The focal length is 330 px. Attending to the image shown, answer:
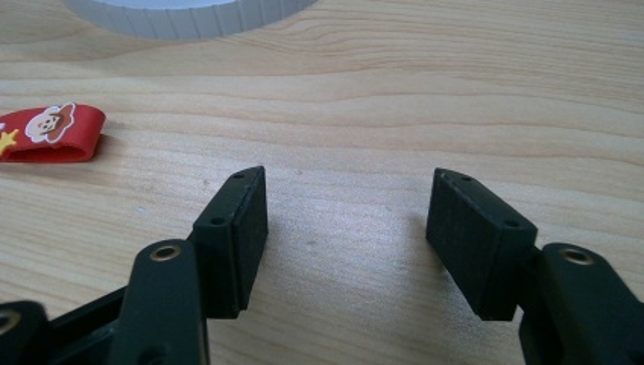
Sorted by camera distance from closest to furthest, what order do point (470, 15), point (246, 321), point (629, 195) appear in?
point (246, 321) < point (629, 195) < point (470, 15)

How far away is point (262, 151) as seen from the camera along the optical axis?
12.3 cm

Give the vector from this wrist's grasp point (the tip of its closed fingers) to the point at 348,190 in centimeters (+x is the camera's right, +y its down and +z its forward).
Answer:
(0.1, -0.6, 0.3)

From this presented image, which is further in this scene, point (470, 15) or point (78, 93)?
point (470, 15)

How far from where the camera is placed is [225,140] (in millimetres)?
125

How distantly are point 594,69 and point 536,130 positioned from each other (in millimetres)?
51

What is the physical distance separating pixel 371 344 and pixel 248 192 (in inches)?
2.14

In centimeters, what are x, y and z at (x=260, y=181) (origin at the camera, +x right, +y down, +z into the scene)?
(-1.7, 0.0, 9.2)

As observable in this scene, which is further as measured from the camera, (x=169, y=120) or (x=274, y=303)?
(x=169, y=120)

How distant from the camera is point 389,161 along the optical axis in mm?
121

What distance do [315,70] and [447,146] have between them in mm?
65

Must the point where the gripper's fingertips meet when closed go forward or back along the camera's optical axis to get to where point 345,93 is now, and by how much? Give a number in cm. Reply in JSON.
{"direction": "forward", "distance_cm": 2.5}

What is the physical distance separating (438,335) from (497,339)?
0.66 inches

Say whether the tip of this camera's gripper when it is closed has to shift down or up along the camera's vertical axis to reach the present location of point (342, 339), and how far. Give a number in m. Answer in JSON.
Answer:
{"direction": "down", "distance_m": 0.036}

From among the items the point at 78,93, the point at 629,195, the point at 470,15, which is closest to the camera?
the point at 629,195

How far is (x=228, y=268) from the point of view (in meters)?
0.069

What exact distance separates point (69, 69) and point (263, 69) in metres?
0.086

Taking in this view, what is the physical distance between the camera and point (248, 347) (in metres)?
0.091

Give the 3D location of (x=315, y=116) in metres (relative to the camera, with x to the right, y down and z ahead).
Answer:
(-0.002, -0.027, 0.131)

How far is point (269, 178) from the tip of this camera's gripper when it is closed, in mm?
29

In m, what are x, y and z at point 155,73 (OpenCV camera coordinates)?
(-0.072, -0.048, 0.143)

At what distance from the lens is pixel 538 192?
116mm

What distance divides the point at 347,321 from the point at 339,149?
0.060 meters

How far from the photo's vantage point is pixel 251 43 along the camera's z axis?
0.501 feet

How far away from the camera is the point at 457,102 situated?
0.136 m

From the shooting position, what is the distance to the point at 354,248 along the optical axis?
0.105 m

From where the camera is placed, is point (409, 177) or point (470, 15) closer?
point (409, 177)
